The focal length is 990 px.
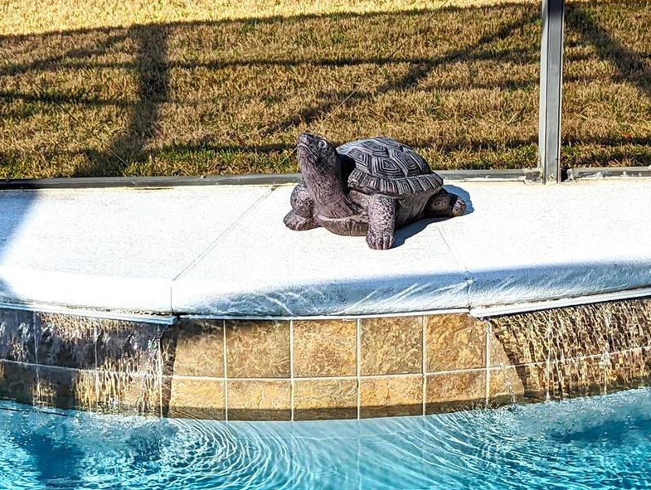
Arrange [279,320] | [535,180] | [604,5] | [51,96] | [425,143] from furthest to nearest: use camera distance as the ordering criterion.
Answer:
[604,5] > [51,96] > [425,143] > [535,180] > [279,320]

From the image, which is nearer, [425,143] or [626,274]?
[626,274]

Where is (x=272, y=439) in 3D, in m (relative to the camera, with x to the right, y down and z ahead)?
(-0.20, 0.75, 3.81)

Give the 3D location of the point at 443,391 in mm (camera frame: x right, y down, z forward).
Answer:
(460, 573, 3872)

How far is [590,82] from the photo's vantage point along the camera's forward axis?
28.1 ft

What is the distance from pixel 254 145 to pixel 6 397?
3612 mm

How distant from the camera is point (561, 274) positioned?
3864 mm

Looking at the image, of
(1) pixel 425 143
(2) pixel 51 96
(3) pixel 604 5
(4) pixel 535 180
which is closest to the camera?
(4) pixel 535 180

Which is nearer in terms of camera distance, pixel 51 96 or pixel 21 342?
pixel 21 342

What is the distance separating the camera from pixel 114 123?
807cm

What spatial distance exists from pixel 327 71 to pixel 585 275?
547 cm

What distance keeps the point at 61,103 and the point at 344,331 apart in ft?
17.8

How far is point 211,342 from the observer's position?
12.4 feet

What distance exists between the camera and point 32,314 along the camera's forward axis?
12.9ft

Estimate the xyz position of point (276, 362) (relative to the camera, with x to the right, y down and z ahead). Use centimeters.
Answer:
(-19, 45, 380)

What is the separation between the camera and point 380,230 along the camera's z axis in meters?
4.23

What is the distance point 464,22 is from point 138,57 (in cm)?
325

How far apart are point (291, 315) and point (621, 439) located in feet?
4.46

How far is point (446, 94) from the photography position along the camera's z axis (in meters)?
8.37

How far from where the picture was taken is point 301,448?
3765 millimetres

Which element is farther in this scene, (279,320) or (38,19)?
(38,19)

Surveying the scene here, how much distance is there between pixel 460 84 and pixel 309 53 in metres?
1.68

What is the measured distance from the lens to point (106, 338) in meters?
3.85
